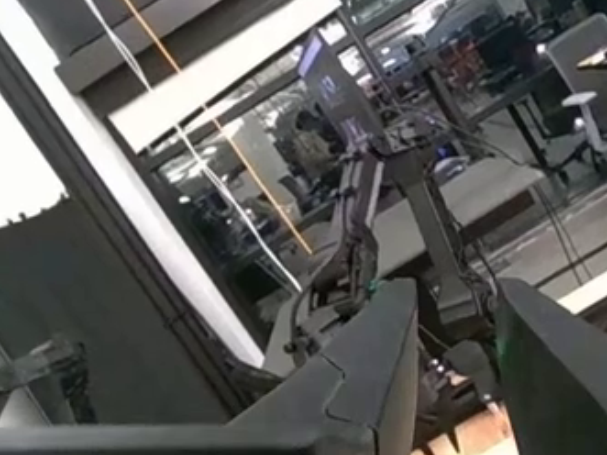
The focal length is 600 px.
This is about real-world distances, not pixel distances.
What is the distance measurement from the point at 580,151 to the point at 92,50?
328.7 centimetres

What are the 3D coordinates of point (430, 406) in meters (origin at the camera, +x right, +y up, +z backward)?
(0.176, -0.246, -0.814)

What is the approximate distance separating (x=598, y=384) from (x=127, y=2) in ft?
13.74

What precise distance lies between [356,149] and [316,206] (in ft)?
10.69

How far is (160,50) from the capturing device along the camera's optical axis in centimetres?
388.0

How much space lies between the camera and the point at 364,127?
1.42 metres

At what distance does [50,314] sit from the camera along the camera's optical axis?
347.3 centimetres

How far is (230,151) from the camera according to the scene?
4036mm

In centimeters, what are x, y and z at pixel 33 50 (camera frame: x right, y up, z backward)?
(-161.5, 108.6, -389.4)

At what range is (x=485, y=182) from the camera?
1.49 m

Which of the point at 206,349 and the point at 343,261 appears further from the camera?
the point at 206,349

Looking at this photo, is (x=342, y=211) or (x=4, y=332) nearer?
(x=342, y=211)

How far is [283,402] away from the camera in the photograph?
64 millimetres

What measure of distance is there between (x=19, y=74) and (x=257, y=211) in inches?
127.86

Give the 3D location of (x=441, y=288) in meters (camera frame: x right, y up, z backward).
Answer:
(0.198, -0.088, -0.838)

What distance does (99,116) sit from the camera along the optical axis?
13.205 ft

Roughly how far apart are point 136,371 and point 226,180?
1299mm

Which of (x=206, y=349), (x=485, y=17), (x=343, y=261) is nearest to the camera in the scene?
(x=343, y=261)

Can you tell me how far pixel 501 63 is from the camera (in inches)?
151.73

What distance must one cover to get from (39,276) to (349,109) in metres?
2.67

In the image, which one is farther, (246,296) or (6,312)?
(246,296)

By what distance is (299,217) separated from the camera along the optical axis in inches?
160.60

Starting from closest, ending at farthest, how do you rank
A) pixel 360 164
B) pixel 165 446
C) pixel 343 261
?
1. pixel 165 446
2. pixel 343 261
3. pixel 360 164
